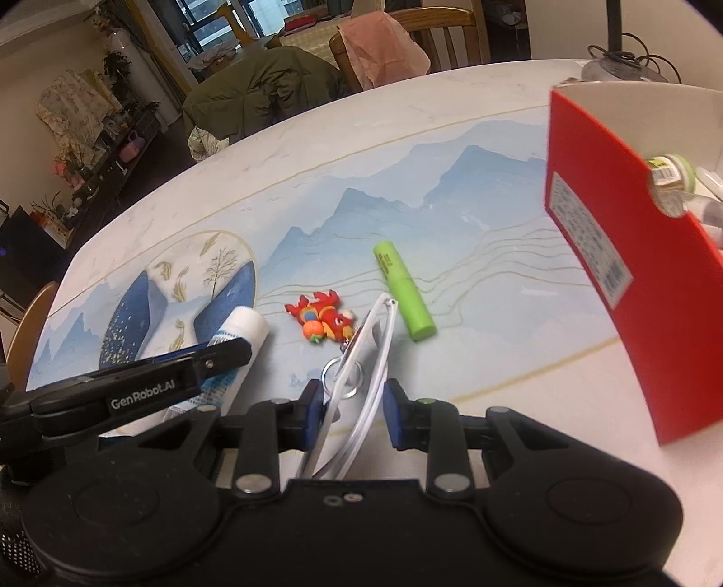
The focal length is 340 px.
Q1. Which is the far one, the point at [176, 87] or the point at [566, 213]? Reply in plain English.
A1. Of the point at [176, 87] and the point at [566, 213], the camera is farther from the point at [176, 87].

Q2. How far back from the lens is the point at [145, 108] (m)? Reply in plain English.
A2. Relative to the camera, the point at [145, 108] sits at a depth of 3.066 m.

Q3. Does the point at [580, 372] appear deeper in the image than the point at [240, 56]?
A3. Nope.

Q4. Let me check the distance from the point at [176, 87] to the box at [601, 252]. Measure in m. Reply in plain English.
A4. The actual distance between the point at [176, 87] and the box at [601, 252] is close to 4.995 m.

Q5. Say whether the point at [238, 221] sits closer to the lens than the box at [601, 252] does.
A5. Nope.

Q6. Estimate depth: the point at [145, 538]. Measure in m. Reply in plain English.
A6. The picture puts the point at [145, 538] at a depth of 0.036 m.

